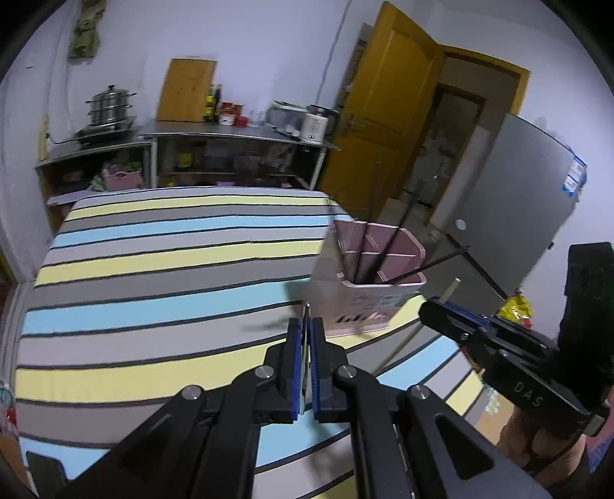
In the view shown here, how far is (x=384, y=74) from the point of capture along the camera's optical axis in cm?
116.4

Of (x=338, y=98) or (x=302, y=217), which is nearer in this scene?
(x=302, y=217)

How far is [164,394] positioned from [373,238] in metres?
0.353

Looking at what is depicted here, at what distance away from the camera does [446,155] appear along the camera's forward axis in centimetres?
320.9

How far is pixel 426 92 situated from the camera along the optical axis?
54.08 inches

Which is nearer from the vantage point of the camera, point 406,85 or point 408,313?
point 408,313

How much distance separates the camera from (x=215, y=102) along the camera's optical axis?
3.854 ft

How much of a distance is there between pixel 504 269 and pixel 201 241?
3.900 feet

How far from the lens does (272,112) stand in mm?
1358

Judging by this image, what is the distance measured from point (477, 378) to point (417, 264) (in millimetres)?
283

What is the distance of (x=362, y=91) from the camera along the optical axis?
1228 millimetres

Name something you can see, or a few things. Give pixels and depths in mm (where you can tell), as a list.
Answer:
- grey fridge (510, 192)
- striped tablecloth (154, 269): 328 mm
- thin metal-tipped chopstick (306, 346)

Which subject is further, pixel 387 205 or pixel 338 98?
pixel 387 205

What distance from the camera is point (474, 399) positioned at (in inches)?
11.54

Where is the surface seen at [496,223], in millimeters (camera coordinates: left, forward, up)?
(-902, 822, 185)

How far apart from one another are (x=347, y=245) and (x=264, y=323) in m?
0.163

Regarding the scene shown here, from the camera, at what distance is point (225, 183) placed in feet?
4.777

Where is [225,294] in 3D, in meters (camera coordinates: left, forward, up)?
(0.116, 0.339, -0.046)
